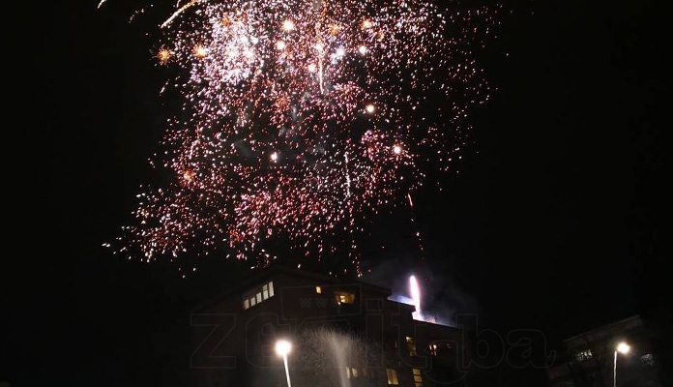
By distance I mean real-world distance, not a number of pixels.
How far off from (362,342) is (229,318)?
964cm

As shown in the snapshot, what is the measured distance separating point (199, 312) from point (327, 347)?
9.70 m

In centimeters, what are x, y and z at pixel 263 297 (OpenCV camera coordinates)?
(-483, 688, 3575)

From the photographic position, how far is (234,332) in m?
36.4

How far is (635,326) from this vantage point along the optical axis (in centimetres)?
5872

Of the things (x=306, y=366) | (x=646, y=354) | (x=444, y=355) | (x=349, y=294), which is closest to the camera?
(x=306, y=366)

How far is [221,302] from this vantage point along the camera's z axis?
37719 mm

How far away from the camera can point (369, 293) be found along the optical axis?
42000mm

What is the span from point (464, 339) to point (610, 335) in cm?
2092

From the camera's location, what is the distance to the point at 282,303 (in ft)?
114

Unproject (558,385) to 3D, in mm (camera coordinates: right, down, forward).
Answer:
(24828, 21474, 60469)

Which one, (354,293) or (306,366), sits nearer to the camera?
(306,366)

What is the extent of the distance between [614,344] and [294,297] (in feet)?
132

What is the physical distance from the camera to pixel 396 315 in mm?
44000

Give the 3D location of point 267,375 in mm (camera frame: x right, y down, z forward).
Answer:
(-4317, 11382, 33750)

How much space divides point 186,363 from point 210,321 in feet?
10.2

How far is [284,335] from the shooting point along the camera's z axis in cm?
3409

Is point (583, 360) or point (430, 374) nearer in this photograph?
point (430, 374)

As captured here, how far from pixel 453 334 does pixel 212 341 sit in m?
23.1

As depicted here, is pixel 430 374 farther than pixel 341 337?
Yes

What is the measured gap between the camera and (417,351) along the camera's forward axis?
44.6 m

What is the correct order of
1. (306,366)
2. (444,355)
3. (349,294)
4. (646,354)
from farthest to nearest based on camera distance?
(646,354)
(444,355)
(349,294)
(306,366)

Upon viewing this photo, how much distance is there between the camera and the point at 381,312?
42219 mm
